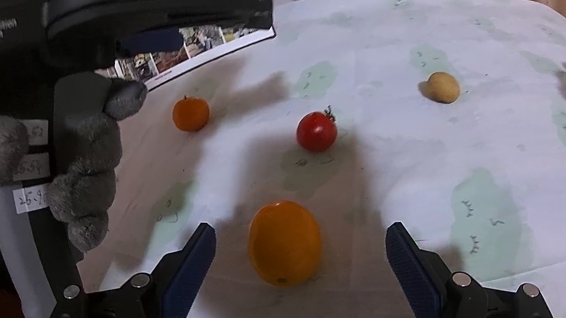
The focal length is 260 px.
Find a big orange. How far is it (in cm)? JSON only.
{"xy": [283, 241], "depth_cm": 11.3}
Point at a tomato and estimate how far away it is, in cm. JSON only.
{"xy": [316, 131], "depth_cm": 17.6}
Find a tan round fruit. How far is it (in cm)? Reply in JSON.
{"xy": [441, 86], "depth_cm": 17.7}
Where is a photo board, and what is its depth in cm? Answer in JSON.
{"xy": [198, 48], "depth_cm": 38.6}
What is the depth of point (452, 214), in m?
0.126
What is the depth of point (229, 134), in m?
0.233
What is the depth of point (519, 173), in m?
0.124
